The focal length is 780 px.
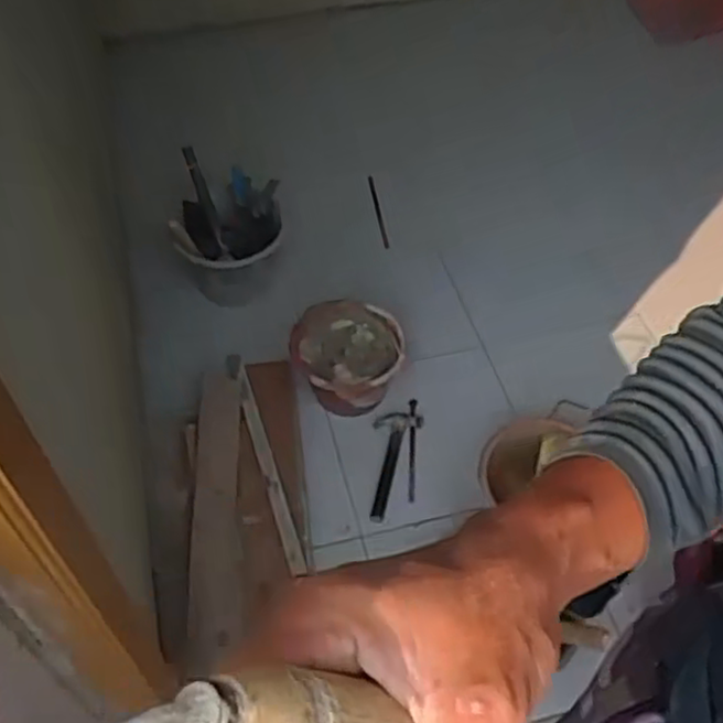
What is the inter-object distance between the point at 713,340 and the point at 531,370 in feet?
5.057

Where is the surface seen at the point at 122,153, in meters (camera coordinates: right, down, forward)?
(-0.516, -0.449, 1.671)

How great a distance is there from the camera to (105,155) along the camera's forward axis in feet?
5.354

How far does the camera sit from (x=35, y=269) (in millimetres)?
1656

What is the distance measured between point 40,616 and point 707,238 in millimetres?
1739

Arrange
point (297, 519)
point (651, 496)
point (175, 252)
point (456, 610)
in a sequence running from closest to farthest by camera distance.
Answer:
point (456, 610)
point (651, 496)
point (297, 519)
point (175, 252)

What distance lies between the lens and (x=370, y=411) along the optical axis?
1.712 meters

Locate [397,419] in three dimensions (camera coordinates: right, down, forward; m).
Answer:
(0.077, 0.125, 1.690)

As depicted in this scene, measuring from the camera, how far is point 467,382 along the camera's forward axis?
1.859 metres

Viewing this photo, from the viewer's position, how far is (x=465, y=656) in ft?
0.764

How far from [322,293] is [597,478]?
170.2cm

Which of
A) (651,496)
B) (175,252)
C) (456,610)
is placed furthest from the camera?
(175,252)

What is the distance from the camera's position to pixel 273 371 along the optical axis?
72.22 inches

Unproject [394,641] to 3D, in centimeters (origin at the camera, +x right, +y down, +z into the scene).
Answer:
(1.0, 8.4, 23.5)

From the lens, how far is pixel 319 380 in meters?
1.606

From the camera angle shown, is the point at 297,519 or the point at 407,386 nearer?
the point at 297,519

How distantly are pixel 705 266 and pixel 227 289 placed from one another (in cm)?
113.9

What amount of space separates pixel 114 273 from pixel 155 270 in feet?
0.307

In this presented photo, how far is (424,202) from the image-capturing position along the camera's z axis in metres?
1.931

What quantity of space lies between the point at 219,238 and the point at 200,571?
83.6cm

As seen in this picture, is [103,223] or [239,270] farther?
[239,270]

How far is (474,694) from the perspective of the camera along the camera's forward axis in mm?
225

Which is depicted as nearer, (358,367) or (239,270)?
(358,367)
